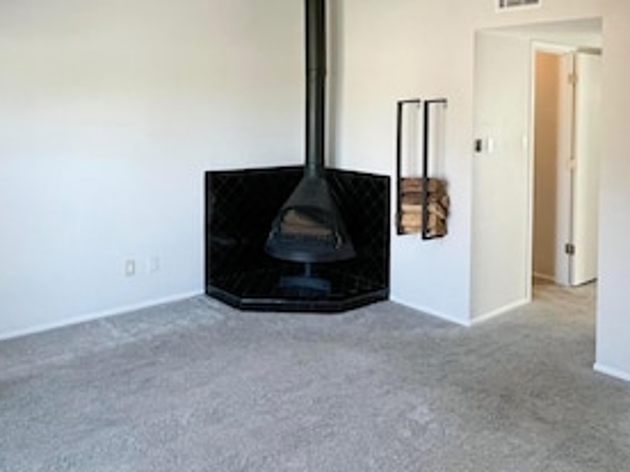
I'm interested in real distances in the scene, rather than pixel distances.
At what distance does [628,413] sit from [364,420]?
53.7 inches

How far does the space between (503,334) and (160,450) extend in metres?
2.48

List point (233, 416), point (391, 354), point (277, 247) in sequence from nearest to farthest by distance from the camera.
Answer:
point (233, 416), point (391, 354), point (277, 247)

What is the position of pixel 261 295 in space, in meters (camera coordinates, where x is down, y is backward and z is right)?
(0.40, -5.01, -0.40)

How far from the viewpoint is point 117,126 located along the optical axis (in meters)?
4.63

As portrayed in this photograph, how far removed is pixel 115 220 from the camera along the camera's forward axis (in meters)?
4.78

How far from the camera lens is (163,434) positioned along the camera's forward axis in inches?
129

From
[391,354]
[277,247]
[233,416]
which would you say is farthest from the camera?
[277,247]

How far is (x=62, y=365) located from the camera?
4049 millimetres

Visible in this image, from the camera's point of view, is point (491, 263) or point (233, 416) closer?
point (233, 416)

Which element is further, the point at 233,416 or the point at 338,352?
the point at 338,352

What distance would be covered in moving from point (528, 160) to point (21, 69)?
12.3 ft

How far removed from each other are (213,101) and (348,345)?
2143mm

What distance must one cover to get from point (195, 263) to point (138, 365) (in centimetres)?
132

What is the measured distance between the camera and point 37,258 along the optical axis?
449 cm

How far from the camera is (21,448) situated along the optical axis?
319 cm

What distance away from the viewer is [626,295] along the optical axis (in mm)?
3754

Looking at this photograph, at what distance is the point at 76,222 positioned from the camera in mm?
4603

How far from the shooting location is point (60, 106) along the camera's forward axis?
4360mm

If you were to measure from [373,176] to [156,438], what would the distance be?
2.68 metres

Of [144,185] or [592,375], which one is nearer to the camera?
[592,375]

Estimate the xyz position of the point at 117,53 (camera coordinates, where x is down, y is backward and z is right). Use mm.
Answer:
(-1330, -4511, -1420)

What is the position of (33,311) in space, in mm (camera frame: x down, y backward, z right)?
(460, -4548, -1890)
